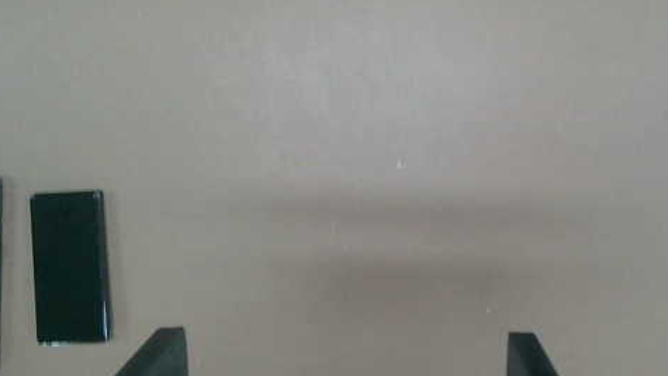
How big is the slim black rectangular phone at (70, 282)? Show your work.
Real size: about 15.6 cm
Opposite edges: (66, 193), (74, 342)
Size in the image = sqrt((74 - 66)^2 + (342 - 193)^2) = 149 px
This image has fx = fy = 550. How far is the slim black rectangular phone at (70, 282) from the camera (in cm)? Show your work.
Depth = focal length * real size / size in the image = 550 * 15.6 / 149 = 57.6 cm
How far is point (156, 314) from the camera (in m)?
0.57
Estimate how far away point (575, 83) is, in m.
0.56
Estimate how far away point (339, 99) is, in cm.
56.3
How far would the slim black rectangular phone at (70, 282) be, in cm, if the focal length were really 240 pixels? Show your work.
Depth = focal length * real size / size in the image = 240 * 15.6 / 149 = 25.1 cm
